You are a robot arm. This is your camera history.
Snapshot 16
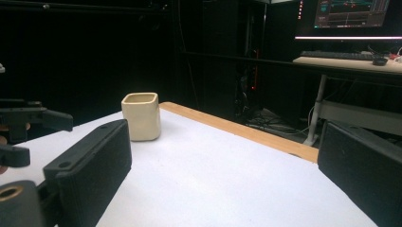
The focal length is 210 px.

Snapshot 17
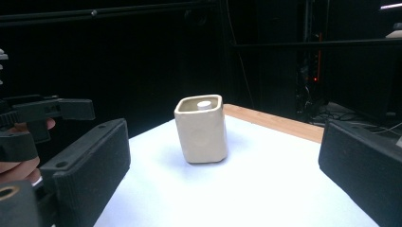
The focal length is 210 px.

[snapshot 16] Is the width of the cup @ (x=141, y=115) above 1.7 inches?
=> Yes
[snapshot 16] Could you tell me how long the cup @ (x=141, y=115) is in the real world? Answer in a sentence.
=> The length of the cup @ (x=141, y=115) is about 5.1 inches.
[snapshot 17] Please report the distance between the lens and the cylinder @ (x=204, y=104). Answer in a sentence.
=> The scene depth at the cylinder @ (x=204, y=104) is 15.2 inches.
